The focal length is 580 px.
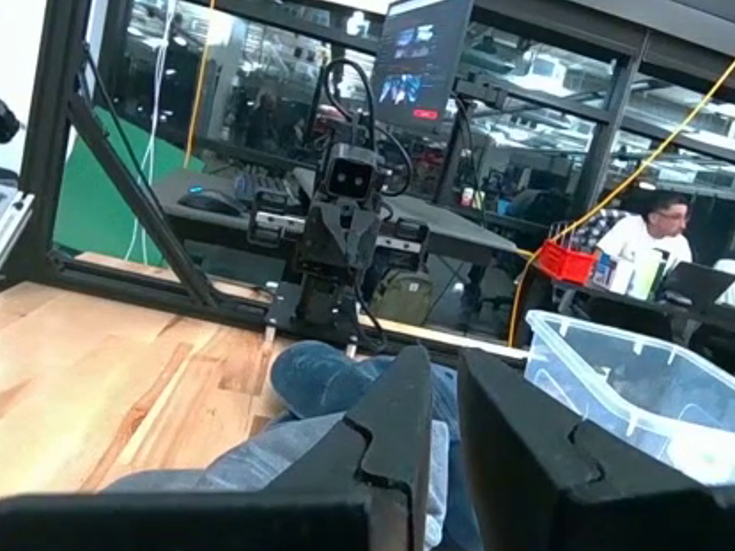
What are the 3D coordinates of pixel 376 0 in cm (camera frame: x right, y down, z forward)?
(5.9, -168.9, 351.2)

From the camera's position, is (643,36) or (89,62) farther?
(643,36)

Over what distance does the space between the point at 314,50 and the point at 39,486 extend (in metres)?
3.537

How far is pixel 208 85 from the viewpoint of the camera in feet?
11.869

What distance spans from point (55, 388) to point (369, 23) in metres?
3.469

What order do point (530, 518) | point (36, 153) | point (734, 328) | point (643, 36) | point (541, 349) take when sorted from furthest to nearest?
point (643, 36)
point (734, 328)
point (36, 153)
point (541, 349)
point (530, 518)

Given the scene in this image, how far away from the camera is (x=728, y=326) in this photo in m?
2.403

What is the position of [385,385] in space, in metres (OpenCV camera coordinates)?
(0.003, 0.016, 0.086)

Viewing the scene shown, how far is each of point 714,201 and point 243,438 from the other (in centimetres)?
405.3

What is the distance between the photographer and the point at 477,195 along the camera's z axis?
3.996 metres

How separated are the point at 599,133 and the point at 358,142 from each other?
3539 mm

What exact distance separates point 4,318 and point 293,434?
0.424 metres

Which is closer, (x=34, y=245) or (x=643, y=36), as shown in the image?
(x=34, y=245)

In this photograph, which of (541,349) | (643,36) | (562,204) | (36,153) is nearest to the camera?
(541,349)

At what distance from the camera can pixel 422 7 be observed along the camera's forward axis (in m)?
1.360

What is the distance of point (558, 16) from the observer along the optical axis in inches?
137.50

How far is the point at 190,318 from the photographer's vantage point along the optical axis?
74.9 centimetres

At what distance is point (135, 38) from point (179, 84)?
375mm

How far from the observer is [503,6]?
3.493 metres

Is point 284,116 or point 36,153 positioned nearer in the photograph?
point 36,153

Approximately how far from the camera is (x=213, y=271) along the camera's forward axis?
1145mm

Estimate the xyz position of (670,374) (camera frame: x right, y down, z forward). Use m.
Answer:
(0.322, 0.105, 0.593)

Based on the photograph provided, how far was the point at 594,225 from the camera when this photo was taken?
9.489 ft
